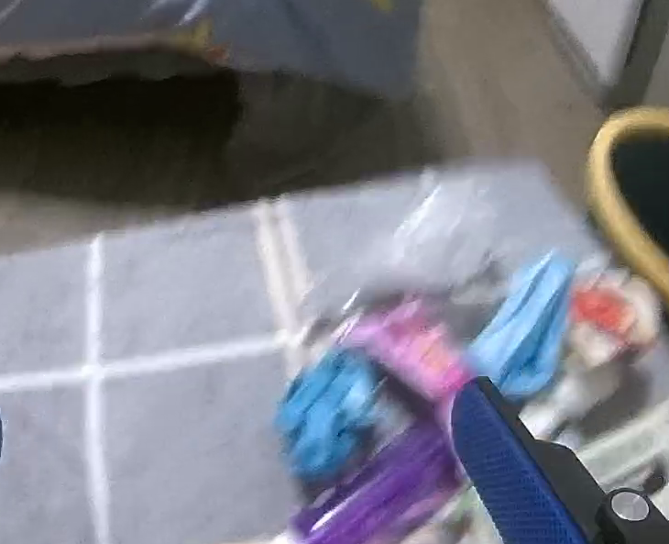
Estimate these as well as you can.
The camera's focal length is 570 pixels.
Can you tell how far the spot at pixel column 444, row 288 is from the camera? Reply in plain English. Answer: From where the picture was taken, the spot at pixel column 444, row 288 is about 347 mm away.
How much is the distance from the spot at pixel column 444, row 288 to the spot at pixel column 92, row 401? Reply in plain English. Answer: distance from the spot at pixel column 444, row 288 to the spot at pixel column 92, row 401 is roughly 219 mm
For this photo, is the spot at pixel column 656, row 219 or the spot at pixel column 157, row 174 closer to the camera? Reply in plain English. Answer: Between the spot at pixel column 656, row 219 and the spot at pixel column 157, row 174, the lens is nearest to the spot at pixel column 656, row 219.
how far away is the spot at pixel column 157, row 174 from the spot at pixel column 273, row 499
Reply in plain English. Answer: The distance from the spot at pixel column 273, row 499 to the spot at pixel column 157, row 174 is 571 mm.
At what distance from the camera does the spot at pixel column 92, row 401 appear? Reply in plain English. Answer: Seen from the camera, the spot at pixel column 92, row 401 lies at a depth of 287 mm.
depth from camera for the spot at pixel column 282, row 459
Reply in plain English. Answer: The camera sees the spot at pixel column 282, row 459 at a depth of 282 mm.
Camera-to-spot at pixel column 339, row 471 range? Reply in plain English. Answer: Looking through the camera, the spot at pixel column 339, row 471 is about 257 mm away.
